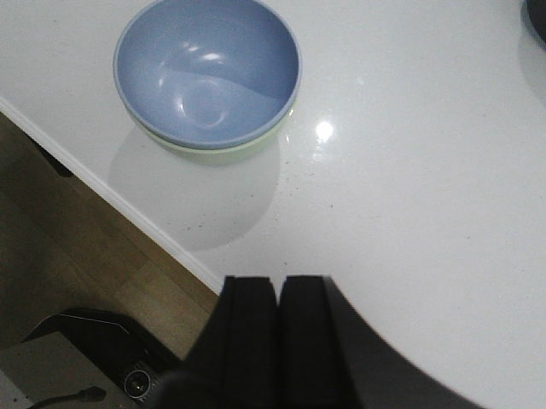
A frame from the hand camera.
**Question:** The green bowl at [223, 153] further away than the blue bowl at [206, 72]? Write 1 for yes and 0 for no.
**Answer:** 0

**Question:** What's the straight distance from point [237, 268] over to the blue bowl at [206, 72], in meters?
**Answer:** 0.17 meters

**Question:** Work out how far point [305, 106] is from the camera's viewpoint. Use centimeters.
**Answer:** 38 centimeters

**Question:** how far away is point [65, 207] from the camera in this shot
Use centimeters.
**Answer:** 113 centimeters

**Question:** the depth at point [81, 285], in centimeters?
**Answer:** 105 centimeters

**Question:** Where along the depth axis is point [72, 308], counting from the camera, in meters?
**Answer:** 1.02 meters

